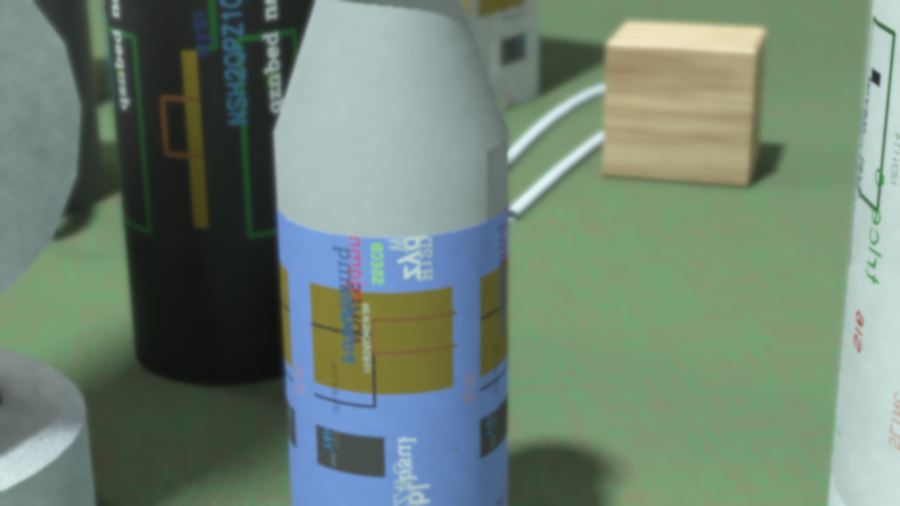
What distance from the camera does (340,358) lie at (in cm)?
29.2

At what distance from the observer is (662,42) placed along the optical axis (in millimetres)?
586

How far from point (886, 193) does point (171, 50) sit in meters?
0.206

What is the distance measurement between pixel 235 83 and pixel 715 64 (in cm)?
24.5

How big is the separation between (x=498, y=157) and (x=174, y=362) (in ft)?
0.558

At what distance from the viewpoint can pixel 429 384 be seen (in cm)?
29.2

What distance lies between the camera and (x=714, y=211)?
56.6cm

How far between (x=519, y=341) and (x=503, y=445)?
5.52 inches

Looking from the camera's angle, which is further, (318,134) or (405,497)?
(405,497)

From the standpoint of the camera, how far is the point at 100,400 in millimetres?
416

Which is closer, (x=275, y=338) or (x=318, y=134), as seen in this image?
(x=318, y=134)

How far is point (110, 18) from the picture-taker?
0.403 m

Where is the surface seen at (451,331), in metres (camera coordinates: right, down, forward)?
(0.000, 0.015, 0.291)

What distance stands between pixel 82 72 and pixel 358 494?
31.2cm

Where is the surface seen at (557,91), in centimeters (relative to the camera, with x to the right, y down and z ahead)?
(5.3, -8.0, 74.4)

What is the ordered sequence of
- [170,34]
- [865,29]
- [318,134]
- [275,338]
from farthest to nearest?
[865,29]
[275,338]
[170,34]
[318,134]

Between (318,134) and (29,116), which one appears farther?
(29,116)

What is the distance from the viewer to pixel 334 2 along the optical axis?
0.917 feet

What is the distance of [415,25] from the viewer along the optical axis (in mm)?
277

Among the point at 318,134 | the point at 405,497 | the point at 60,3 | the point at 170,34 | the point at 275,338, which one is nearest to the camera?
the point at 318,134

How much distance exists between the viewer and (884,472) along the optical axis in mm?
265

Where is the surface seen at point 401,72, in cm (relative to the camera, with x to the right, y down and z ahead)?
(-0.9, -3.3, 27.6)

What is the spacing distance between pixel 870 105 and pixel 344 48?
0.095 m
